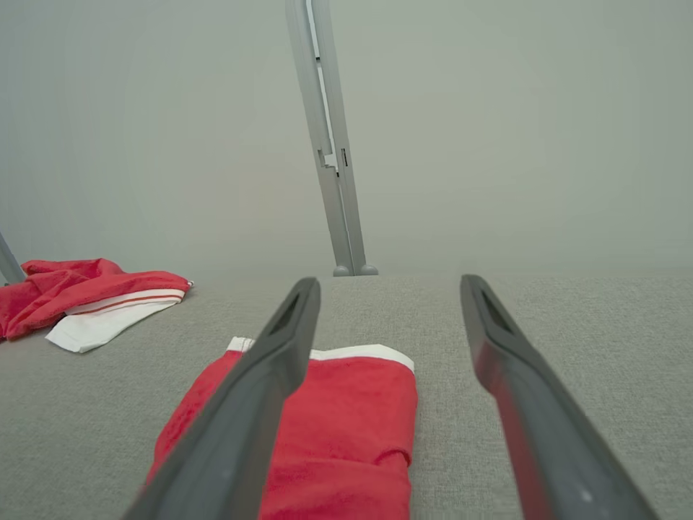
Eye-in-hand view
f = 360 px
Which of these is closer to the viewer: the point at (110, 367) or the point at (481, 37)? That's the point at (110, 367).
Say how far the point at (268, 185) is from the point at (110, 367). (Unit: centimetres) I'd say 49.8 cm.
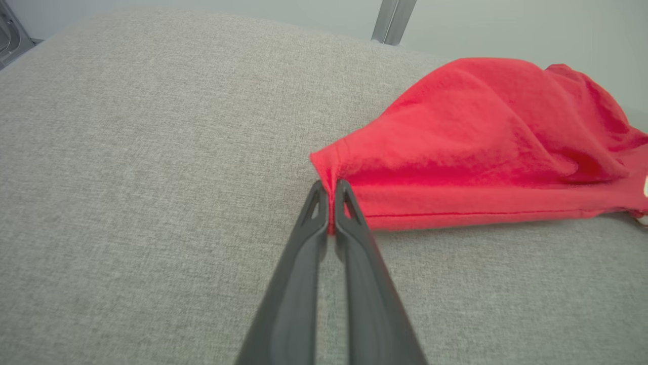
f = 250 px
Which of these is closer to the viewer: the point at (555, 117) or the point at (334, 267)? That's the point at (334, 267).
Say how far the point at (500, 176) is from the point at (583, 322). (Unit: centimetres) I'd say 10.2 cm.
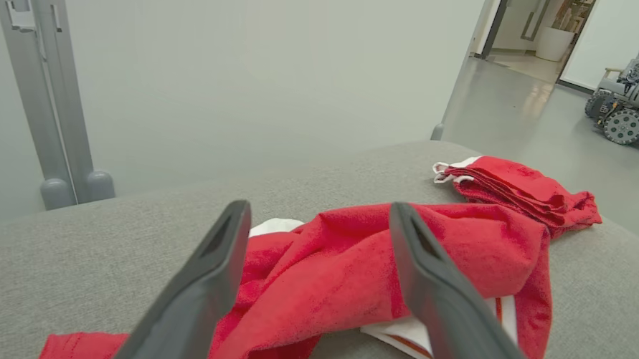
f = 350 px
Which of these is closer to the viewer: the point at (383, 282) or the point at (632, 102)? That's the point at (383, 282).
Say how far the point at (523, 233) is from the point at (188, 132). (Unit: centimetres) I'd say 59.1 cm.
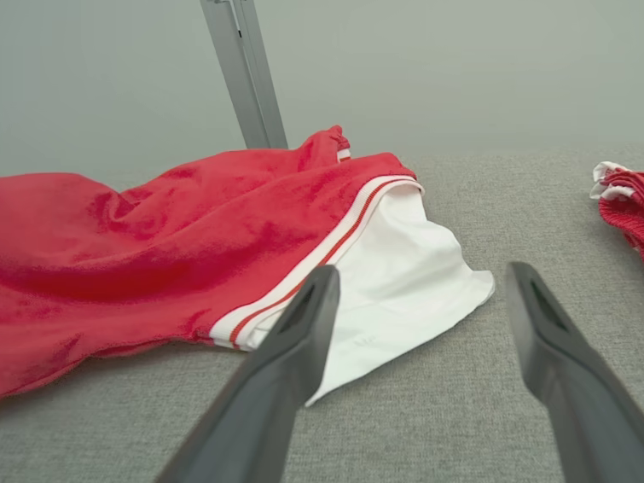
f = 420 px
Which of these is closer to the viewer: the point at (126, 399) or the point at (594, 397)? That's the point at (594, 397).
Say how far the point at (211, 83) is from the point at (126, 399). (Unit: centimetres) I'd say 58.6 cm.
